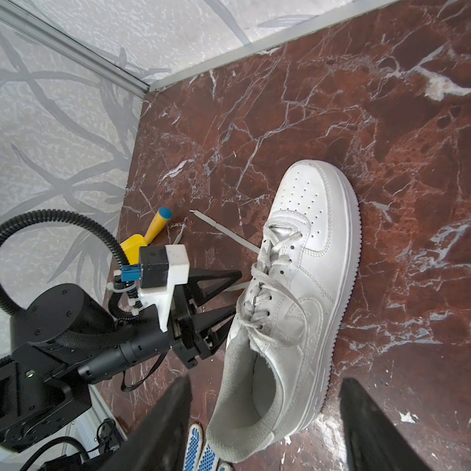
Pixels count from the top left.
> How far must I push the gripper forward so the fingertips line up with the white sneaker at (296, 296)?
0.138 m
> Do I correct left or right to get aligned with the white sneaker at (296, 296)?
right
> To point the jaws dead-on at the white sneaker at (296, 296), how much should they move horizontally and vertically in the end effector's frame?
0.035 m to the right / 0.072 m down
